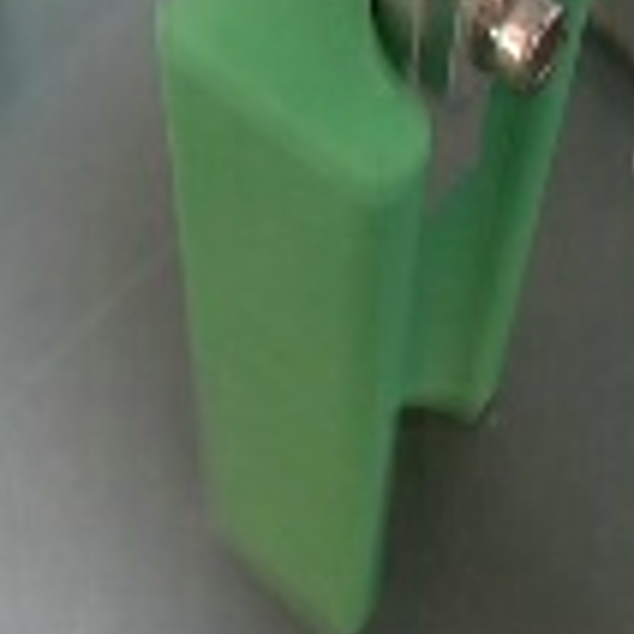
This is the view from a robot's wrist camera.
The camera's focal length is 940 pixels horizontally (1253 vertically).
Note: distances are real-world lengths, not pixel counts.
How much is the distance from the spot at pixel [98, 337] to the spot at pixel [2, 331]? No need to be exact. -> Around 2 cm.
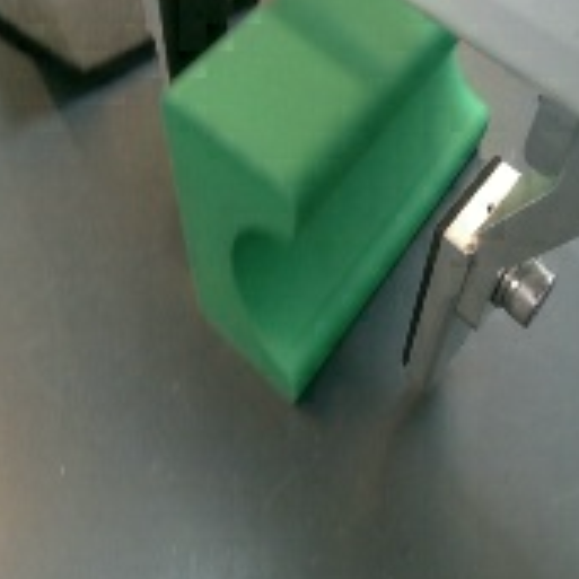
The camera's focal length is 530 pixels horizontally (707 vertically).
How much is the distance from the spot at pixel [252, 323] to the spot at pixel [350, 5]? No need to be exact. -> Around 6 cm.
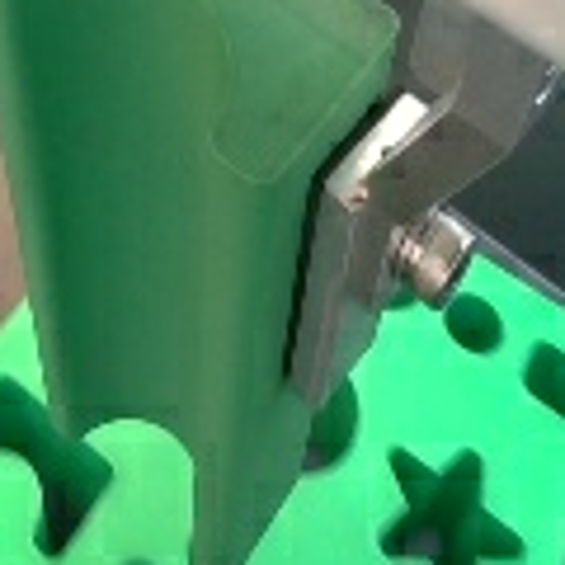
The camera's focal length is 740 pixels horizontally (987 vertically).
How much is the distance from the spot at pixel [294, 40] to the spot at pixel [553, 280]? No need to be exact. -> Around 36 cm.
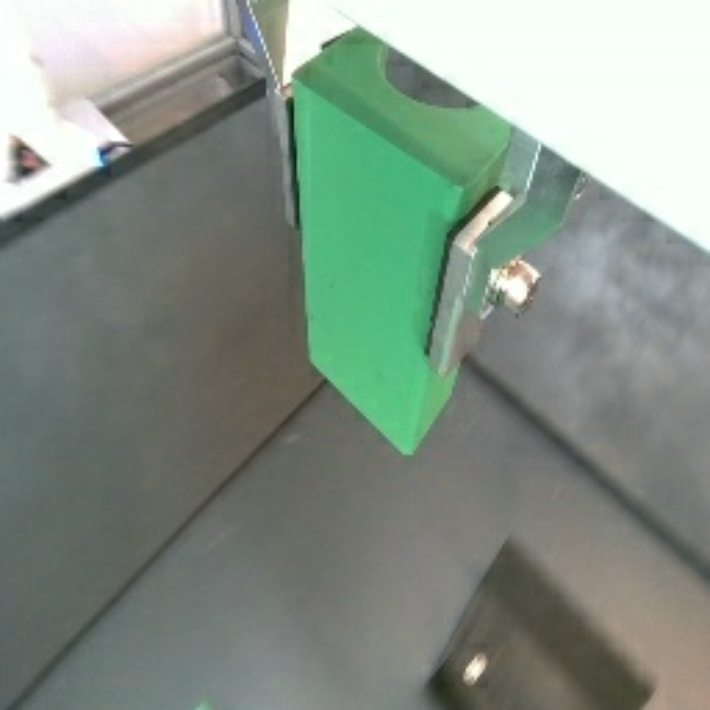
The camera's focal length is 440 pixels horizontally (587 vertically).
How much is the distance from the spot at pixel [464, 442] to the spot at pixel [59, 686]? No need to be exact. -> Around 37 cm.
